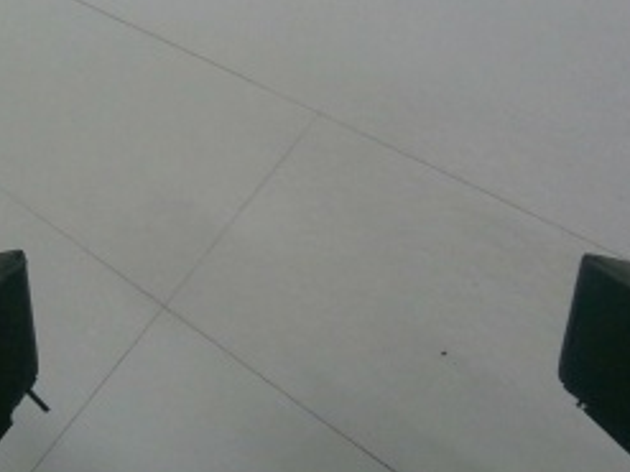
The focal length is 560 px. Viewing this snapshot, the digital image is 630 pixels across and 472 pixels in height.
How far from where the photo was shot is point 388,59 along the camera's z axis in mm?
223

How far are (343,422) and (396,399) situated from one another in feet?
0.056

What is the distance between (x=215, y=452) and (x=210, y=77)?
0.144m

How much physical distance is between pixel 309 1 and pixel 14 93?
0.134 meters

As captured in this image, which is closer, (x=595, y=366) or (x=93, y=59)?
(x=595, y=366)

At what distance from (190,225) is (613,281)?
140 millimetres

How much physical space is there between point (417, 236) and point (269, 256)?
0.162 ft

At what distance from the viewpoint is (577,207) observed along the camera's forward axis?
19.1 centimetres

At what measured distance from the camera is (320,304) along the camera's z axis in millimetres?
180

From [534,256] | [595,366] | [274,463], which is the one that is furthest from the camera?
[534,256]

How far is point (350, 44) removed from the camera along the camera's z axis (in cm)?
22.8

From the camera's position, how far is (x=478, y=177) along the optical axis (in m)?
0.198

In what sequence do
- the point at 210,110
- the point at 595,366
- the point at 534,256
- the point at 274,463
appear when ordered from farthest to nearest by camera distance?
1. the point at 210,110
2. the point at 534,256
3. the point at 274,463
4. the point at 595,366

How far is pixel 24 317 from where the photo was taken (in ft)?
0.280

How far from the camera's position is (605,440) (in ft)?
0.525

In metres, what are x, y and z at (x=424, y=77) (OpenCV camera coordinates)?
(0.041, -0.060, 0.218)

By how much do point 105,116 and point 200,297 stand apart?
9.2 cm

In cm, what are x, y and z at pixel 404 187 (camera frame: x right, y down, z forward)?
(3.0, -1.7, 19.8)

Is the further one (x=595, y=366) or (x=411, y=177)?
(x=411, y=177)

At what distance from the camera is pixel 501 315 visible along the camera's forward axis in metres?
0.177

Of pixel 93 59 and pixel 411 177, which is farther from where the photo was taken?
pixel 93 59

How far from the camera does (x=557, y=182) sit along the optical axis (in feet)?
0.643

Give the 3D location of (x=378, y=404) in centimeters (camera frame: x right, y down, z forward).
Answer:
(1.8, 5.0, 16.6)
